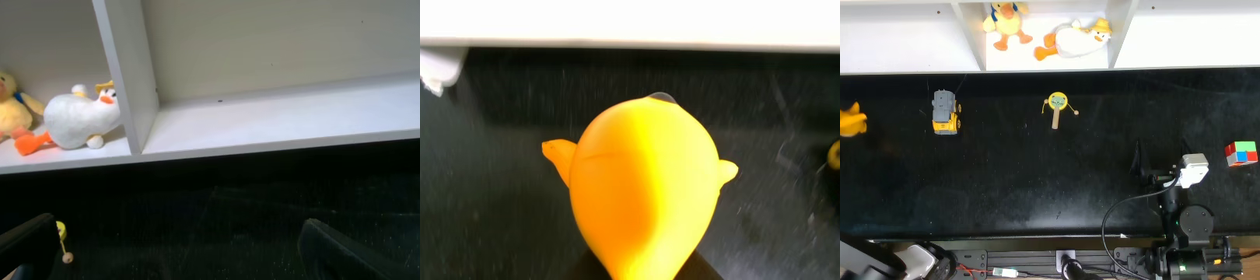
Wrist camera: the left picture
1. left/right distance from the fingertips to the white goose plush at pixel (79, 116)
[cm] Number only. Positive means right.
-13.3
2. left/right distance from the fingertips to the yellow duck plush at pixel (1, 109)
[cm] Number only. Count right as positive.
-29.7
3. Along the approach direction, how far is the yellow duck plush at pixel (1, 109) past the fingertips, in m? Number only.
0.312
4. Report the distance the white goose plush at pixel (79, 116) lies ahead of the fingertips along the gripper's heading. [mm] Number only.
230
